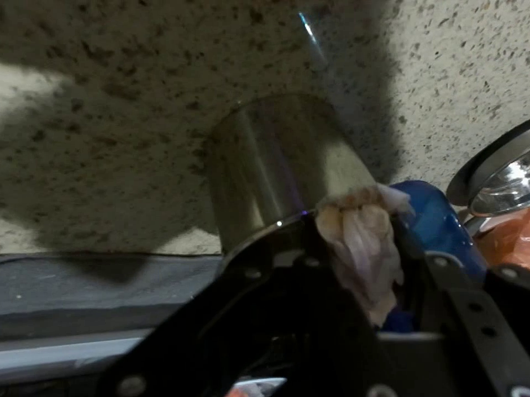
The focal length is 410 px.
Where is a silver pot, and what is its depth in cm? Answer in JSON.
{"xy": [274, 165], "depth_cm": 18.3}
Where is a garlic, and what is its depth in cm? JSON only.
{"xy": [363, 243], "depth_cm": 14.7}
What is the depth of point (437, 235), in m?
0.324
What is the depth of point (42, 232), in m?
0.253
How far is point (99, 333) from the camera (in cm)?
31.0
